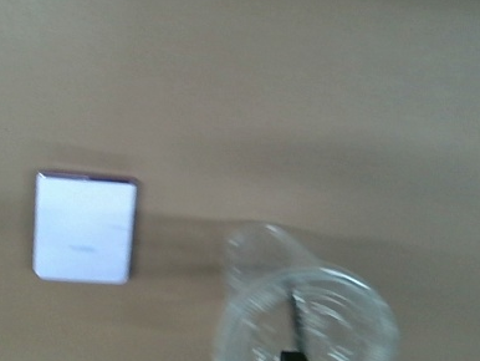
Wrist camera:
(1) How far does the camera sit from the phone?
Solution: The depth is 15.3 inches.
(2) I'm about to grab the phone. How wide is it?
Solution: It measures about 3.1 inches.
